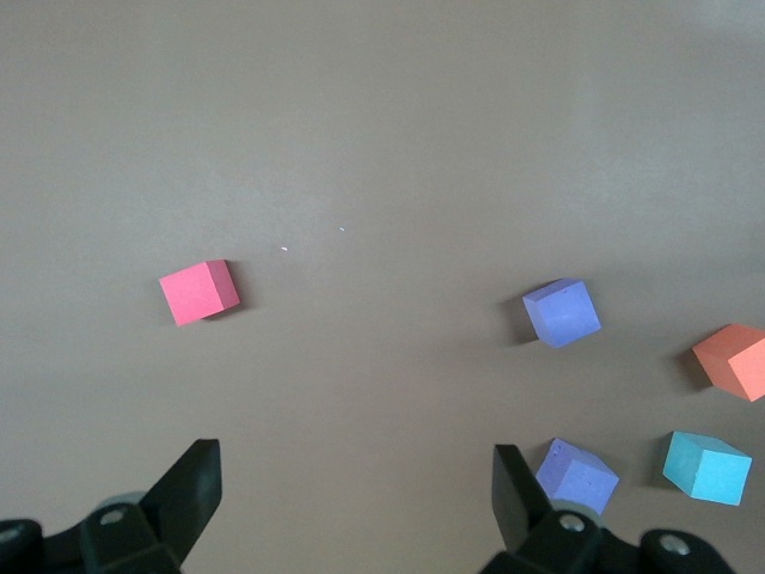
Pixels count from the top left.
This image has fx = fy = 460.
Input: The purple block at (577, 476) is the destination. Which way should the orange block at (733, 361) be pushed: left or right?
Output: left
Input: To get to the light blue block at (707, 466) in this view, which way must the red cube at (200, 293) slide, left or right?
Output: right
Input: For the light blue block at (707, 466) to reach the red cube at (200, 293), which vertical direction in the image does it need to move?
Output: up
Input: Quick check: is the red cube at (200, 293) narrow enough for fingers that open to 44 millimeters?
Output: no
